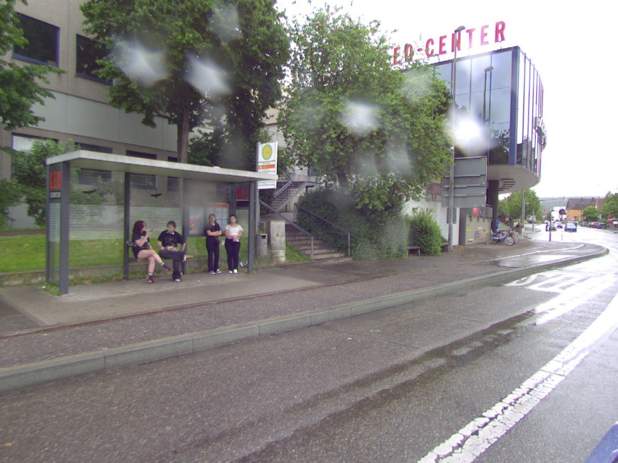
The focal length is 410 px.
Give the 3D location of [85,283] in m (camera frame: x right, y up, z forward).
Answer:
(-4.69, -1.04, 8.49)

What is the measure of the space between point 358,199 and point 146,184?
11862mm

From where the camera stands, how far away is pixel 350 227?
15405mm

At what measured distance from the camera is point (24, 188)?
12823 millimetres

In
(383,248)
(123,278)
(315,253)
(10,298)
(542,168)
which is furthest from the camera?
(542,168)

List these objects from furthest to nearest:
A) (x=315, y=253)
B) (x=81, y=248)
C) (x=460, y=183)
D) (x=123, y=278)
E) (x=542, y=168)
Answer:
(x=542, y=168)
(x=460, y=183)
(x=315, y=253)
(x=81, y=248)
(x=123, y=278)

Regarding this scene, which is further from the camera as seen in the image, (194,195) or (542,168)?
(542,168)

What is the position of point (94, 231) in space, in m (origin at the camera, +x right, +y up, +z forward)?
(-4.54, 0.00, 8.56)

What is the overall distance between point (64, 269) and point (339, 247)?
392 inches

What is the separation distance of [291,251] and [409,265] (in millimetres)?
4031

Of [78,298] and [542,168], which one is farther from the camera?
[542,168]

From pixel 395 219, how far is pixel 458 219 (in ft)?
36.4

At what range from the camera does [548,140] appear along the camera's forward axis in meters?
32.5

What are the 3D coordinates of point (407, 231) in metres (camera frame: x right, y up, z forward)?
(4.20, -0.01, 17.32)

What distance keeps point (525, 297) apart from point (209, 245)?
7.38 metres

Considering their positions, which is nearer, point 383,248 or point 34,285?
point 34,285

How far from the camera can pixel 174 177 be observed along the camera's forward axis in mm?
9897

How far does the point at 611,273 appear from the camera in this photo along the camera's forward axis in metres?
13.5

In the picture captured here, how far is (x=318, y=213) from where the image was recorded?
16.0 m

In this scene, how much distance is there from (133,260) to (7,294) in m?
2.35

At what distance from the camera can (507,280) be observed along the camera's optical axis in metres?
12.0

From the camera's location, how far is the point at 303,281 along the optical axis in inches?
389

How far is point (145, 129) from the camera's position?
20.7m
